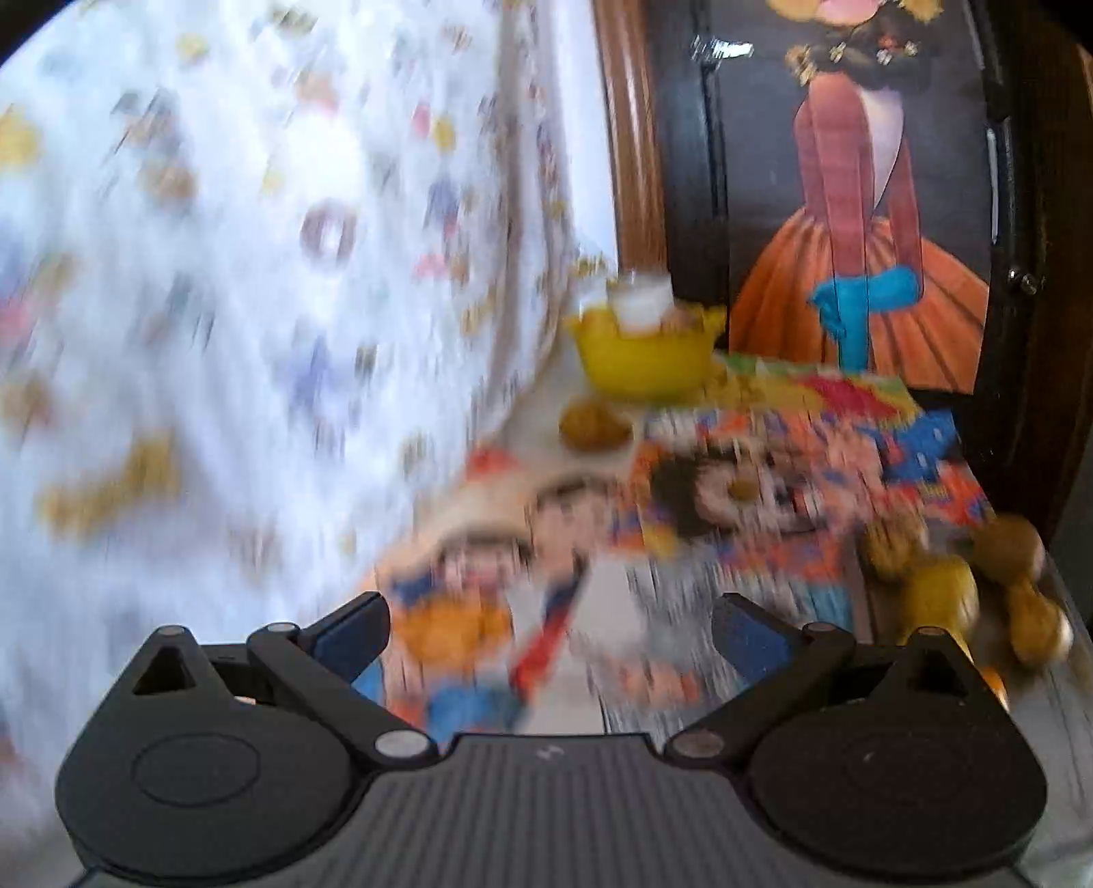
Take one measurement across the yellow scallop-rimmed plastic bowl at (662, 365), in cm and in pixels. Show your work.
True size ~ 16.6 cm
Edges: (579, 355), (711, 354)
Size in the image = sqrt((711 - 579)**2 + (355 - 354)**2) = 132 px
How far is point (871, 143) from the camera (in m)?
0.658
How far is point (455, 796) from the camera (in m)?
0.050
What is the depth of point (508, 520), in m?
0.427
